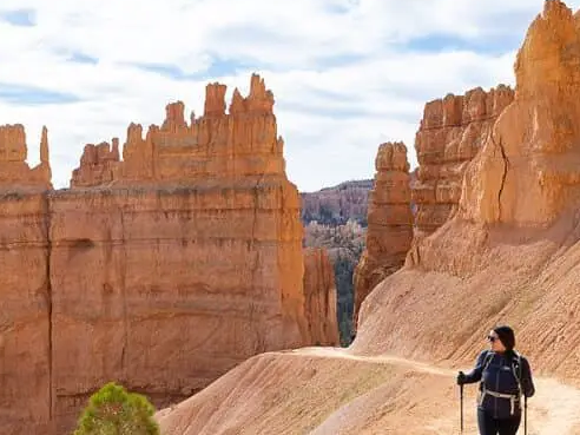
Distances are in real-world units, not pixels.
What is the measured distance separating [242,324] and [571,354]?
18114 mm

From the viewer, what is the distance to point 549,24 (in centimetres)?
2530

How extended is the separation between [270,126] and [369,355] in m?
11.8

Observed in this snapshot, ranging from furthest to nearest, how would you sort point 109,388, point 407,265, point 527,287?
point 407,265 → point 527,287 → point 109,388

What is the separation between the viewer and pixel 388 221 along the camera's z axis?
5076 centimetres

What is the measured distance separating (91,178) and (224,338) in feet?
45.9

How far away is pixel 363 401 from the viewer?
775 inches

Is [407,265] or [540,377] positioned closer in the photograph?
[540,377]

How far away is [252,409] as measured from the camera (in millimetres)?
25696

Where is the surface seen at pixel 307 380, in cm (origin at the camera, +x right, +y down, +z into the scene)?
(47, 456, 2537)

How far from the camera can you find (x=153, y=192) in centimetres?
3518

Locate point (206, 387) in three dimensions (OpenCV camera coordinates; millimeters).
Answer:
(-2958, 6033, 31947)

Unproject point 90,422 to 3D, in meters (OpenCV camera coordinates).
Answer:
(-3.77, 3.87, 16.81)

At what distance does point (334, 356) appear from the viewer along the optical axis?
26616mm

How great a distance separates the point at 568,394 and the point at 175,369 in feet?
70.6

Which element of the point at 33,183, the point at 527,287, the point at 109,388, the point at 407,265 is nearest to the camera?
the point at 109,388

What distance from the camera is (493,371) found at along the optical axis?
400 inches

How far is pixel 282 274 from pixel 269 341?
260cm

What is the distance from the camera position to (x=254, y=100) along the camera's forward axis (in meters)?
35.2

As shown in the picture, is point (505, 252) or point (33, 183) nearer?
point (505, 252)

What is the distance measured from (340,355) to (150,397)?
10.9 metres

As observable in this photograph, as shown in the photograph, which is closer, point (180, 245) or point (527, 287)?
point (527, 287)

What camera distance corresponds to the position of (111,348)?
35563 mm
